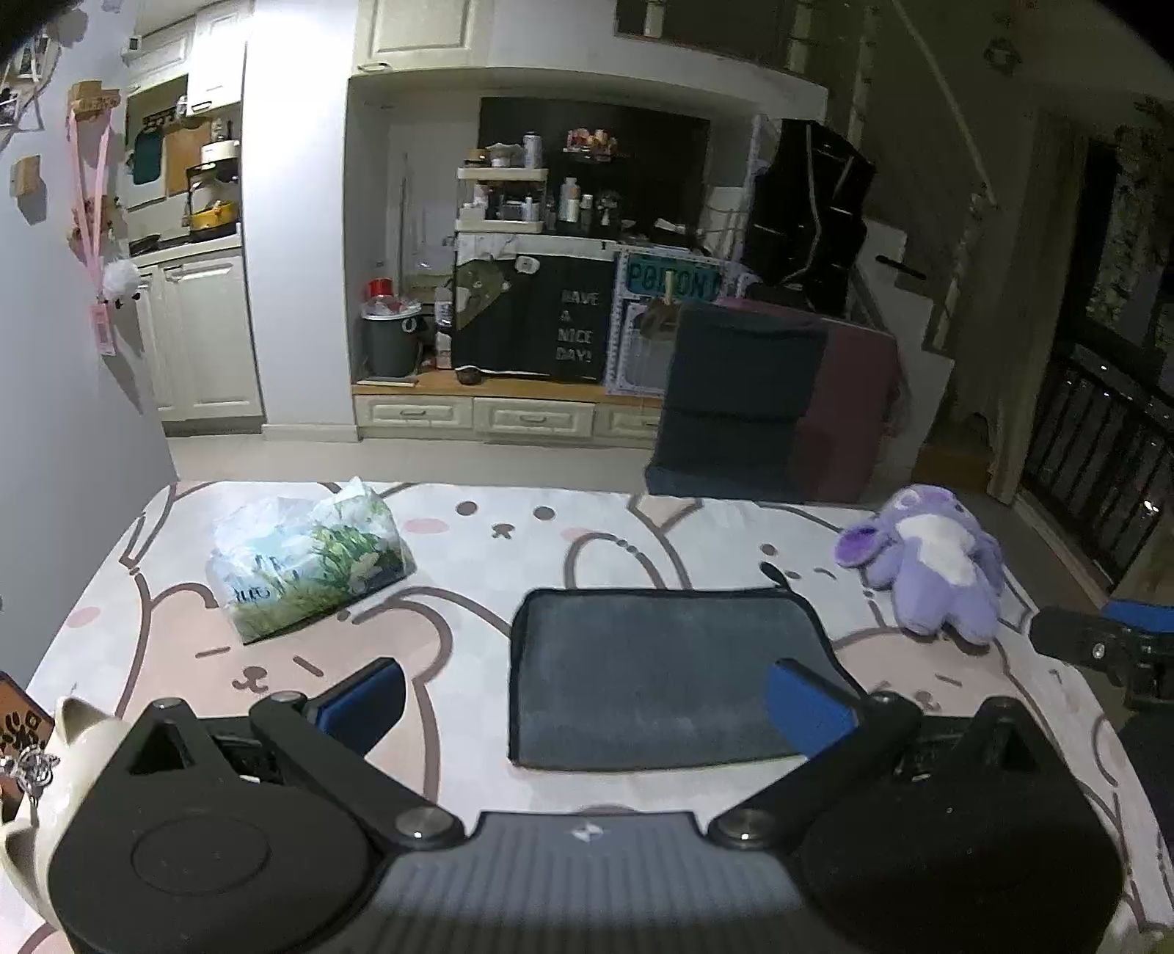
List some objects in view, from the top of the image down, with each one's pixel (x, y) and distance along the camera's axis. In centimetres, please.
yellow pot: [221, 213]; 153.0 cm
red container: [381, 286]; 198.3 cm
black trash bin: [393, 343]; 200.8 cm
dark gray chair: [739, 383]; 122.0 cm
purple plush toy: [938, 562]; 52.1 cm
gray cloth mat: [602, 680]; 43.3 cm

